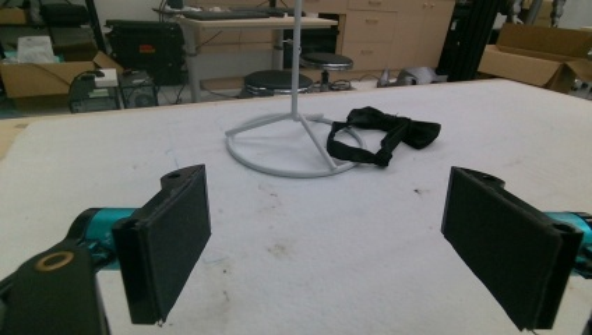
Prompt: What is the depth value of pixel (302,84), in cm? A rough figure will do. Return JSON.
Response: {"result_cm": 132}

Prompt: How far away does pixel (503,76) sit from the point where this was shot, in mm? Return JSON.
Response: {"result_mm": 1812}

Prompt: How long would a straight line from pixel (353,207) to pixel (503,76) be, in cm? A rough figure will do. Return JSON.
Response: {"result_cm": 208}

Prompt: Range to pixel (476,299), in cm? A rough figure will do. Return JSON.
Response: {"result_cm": 16}

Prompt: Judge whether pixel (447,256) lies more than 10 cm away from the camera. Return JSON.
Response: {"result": true}

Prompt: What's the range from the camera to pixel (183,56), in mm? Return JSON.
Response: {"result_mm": 2360}

